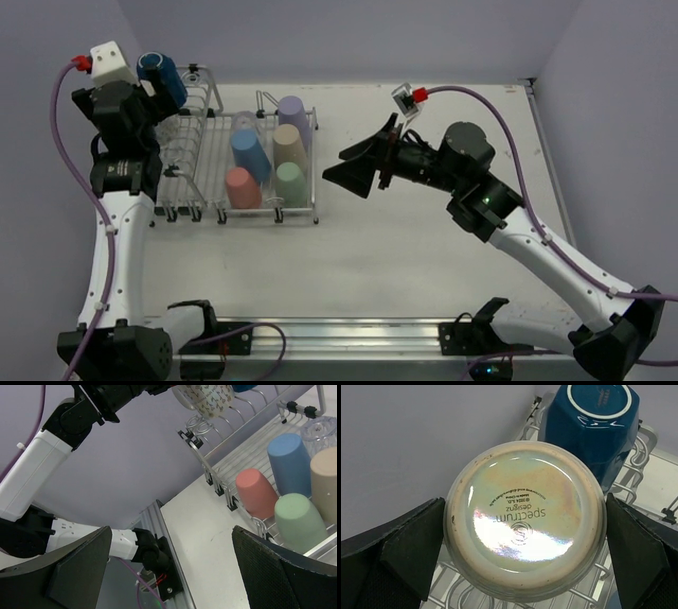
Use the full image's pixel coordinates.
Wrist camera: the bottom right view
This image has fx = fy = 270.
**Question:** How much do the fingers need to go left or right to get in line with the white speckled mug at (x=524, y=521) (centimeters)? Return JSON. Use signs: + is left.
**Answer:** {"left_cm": -0.1}

